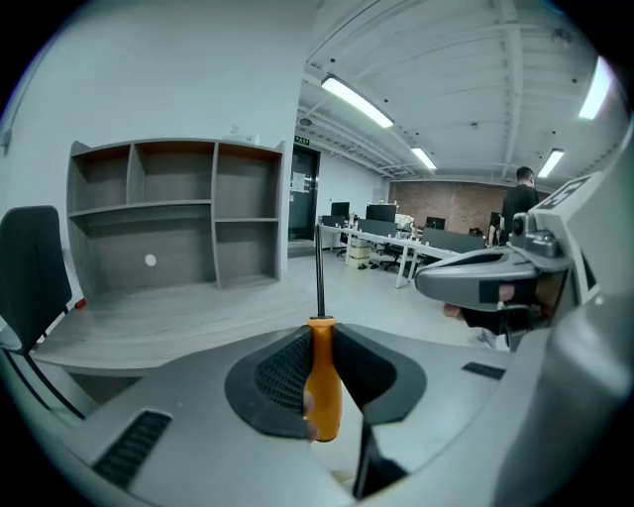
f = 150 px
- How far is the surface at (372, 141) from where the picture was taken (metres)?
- Maybe 2.803 metres.
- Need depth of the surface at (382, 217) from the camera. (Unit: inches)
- Roughly 97.1 inches from the viewpoint.
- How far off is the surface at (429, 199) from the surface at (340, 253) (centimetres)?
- approx 337.2 centimetres
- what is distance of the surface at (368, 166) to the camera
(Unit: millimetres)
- About 4051 millimetres from the camera.
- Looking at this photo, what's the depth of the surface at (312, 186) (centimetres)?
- The camera is 373.6 centimetres from the surface at (312, 186).
